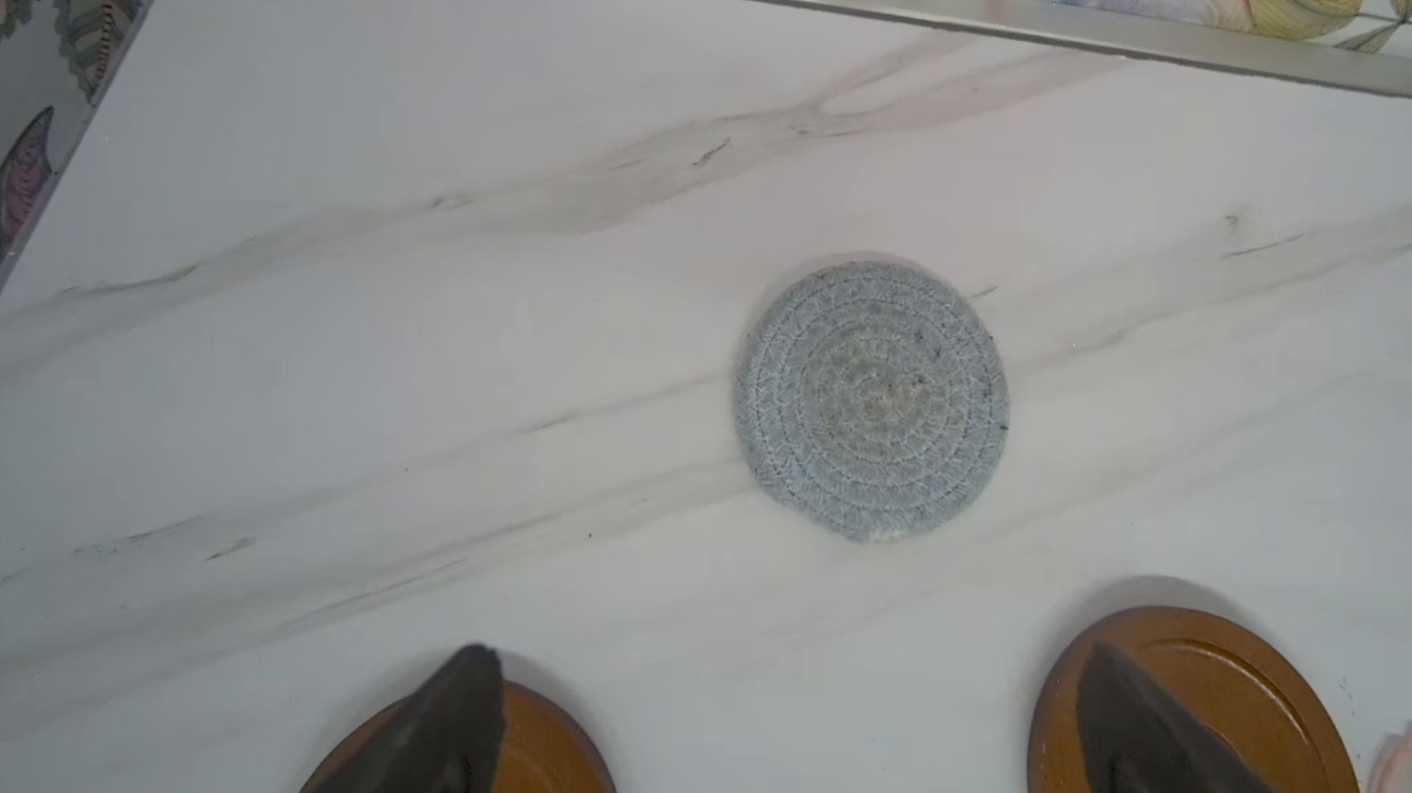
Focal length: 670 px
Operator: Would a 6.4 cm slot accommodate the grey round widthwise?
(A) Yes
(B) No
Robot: B
